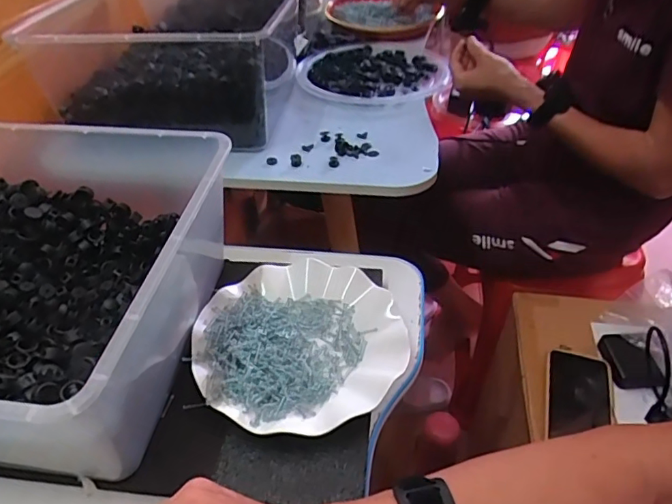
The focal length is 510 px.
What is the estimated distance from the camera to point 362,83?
0.773 metres

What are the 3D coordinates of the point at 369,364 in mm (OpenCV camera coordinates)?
(28, 97, 442)

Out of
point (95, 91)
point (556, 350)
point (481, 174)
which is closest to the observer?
point (95, 91)

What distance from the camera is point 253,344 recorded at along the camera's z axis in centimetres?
44.2

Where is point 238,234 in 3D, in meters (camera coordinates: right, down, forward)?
(-0.307, -0.055, 1.621)

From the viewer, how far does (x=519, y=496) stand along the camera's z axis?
33.7 cm

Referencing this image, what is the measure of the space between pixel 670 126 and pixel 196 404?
0.597 meters

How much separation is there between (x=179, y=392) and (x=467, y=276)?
3.111 feet

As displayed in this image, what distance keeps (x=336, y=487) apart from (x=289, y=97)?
21.88 inches

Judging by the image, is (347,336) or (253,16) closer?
(347,336)

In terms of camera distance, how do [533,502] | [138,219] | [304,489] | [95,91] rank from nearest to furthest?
[533,502]
[304,489]
[138,219]
[95,91]

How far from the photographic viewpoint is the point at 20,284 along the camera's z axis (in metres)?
0.484

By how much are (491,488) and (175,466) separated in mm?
243

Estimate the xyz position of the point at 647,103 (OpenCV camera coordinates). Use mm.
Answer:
(387, -184, 638)

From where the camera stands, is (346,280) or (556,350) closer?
(346,280)

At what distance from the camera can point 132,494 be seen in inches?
15.21

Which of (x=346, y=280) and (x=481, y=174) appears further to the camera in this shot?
(x=481, y=174)

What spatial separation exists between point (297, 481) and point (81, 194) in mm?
365

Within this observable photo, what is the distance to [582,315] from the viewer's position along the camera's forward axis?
76.3 cm

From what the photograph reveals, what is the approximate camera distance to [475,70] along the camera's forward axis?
714 millimetres

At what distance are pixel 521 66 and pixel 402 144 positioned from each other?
165.0cm

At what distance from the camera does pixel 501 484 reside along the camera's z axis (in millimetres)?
344

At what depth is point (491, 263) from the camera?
2.861ft
